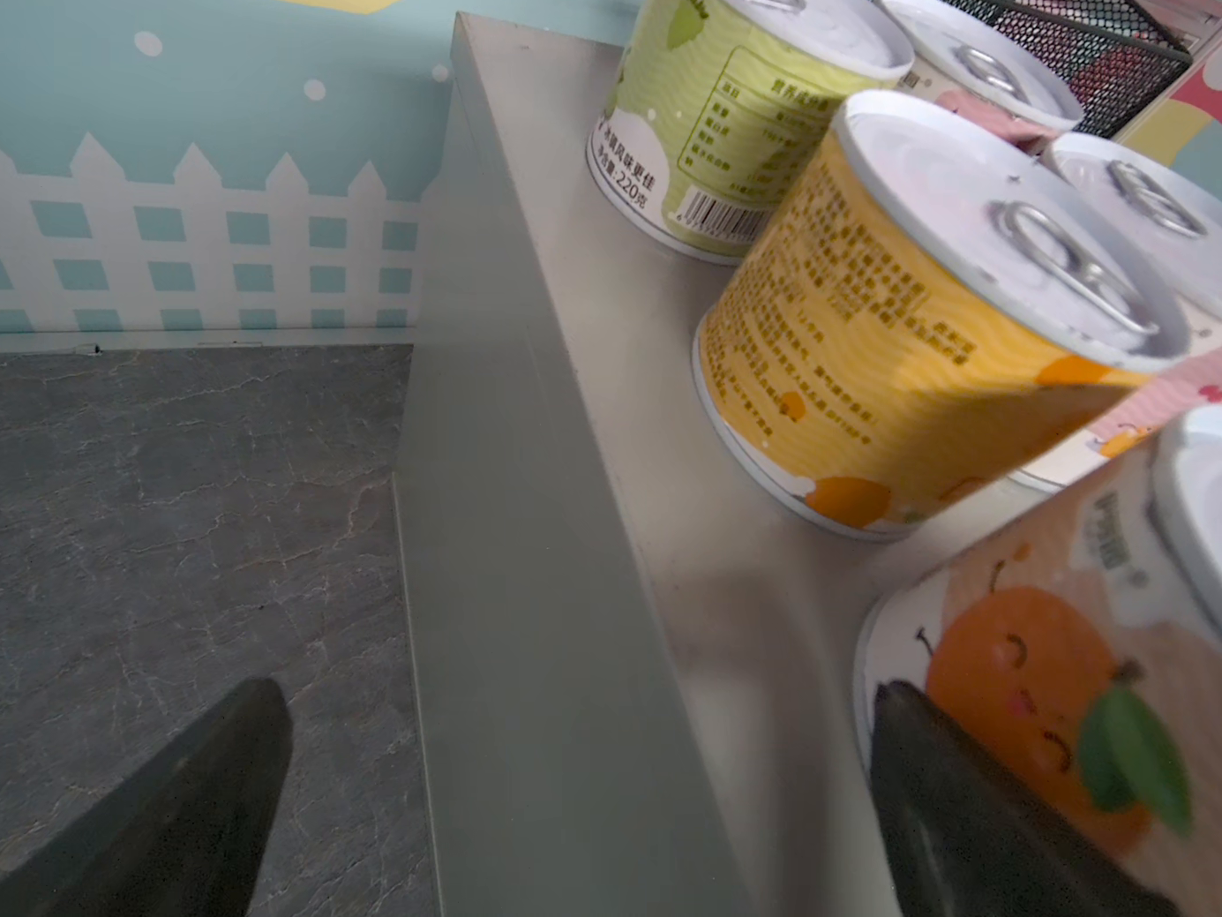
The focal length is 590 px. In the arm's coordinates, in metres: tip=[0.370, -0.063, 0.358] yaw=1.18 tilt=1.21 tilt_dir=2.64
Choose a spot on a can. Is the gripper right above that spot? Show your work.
Can: pixel (935, 319)
Where the gripper would land: (392, 887)
Error right in the image ≈ 0.048 m
Error up in the image ≈ 0.048 m
Image right, in the arm's axes = (cos(yaw), sin(yaw)) = (cos(1.18), sin(1.18)) = (0.381, 0.925)
Image up, in the arm's axes = (-sin(yaw), cos(yaw)) = (-0.925, 0.381)
Move = error right × image right + error up × image up = 0.048 × (0.381, 0.925) + 0.048 × (-0.925, 0.381) = (-0.026, 0.063) m
Target = tip + move = (0.370, -0.063) + (-0.026, 0.063) = (0.344, 0.000) m
Length of the move = √((-0.026)² + 0.063²) = 0.068 m
Lined up (within 0.02 m)? 0.068 ≥ 0.02, so no
